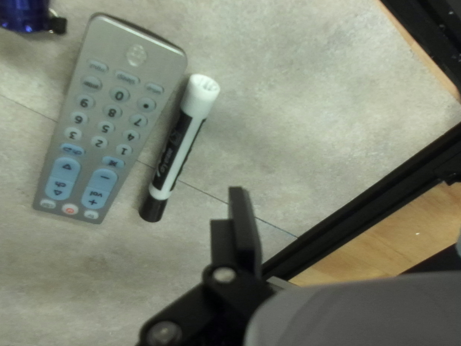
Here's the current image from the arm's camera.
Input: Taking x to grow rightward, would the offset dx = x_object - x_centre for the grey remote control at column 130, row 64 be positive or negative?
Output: Negative.
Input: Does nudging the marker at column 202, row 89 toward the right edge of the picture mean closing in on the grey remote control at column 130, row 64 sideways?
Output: No.
